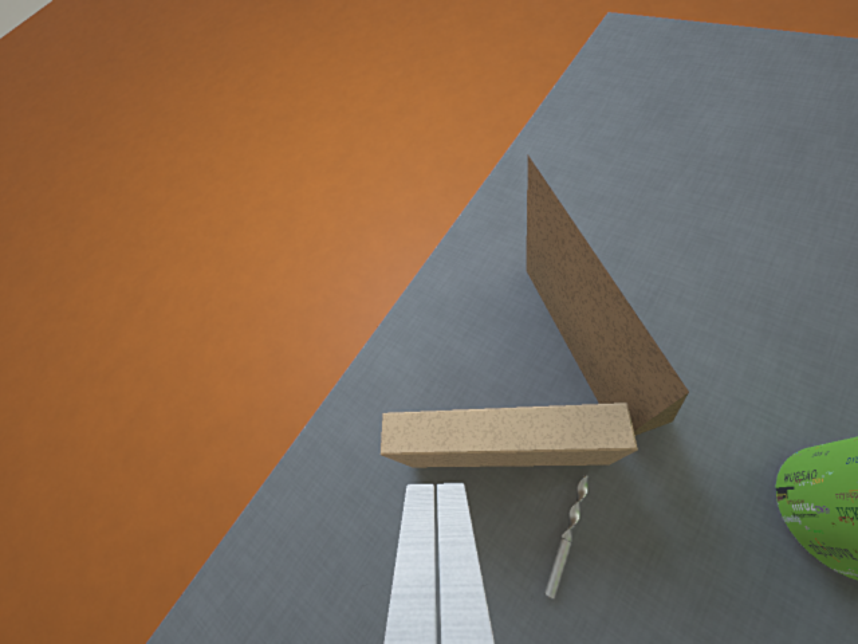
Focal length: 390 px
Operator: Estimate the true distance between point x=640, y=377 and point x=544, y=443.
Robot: 4.4 cm
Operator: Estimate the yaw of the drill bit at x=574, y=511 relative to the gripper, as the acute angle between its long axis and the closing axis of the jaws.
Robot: 63°
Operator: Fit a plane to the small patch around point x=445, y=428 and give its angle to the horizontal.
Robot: 0°
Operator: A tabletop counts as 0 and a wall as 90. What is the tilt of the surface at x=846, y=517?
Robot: 90°
